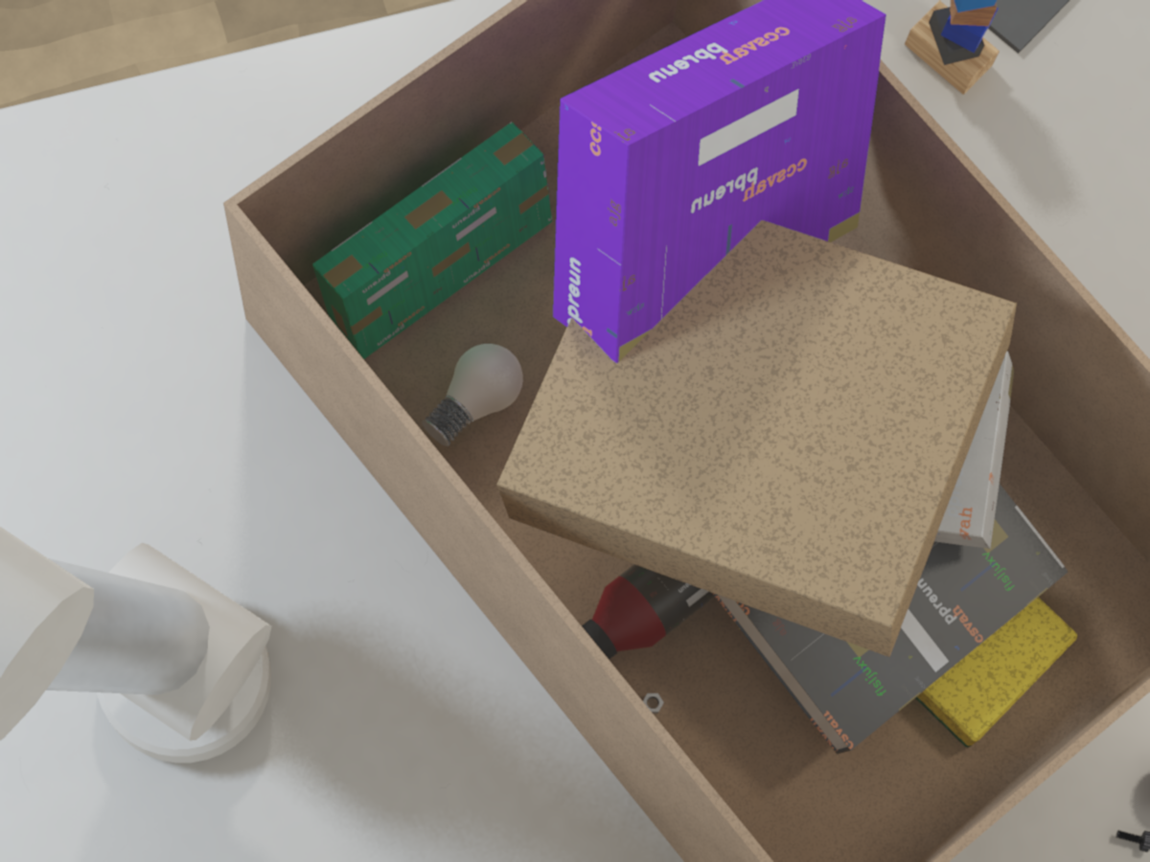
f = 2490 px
1. Quick one: depth of the bolt @ (1137, 839)?
About 5.6ft.
2. How far does the bolt @ (1137, 839) sit from the box @ (435, 240)?
About 2.1ft.
3. What depth does the camera see the box @ (435, 240) at?
About 5.6ft.
4. Please report the distance between the lens and the point at (399, 385).
About 5.8ft.
5. Find the depth of the point at (218, 648).
About 5.1ft.
6. depth of the point at (113, 211)
About 5.9ft.
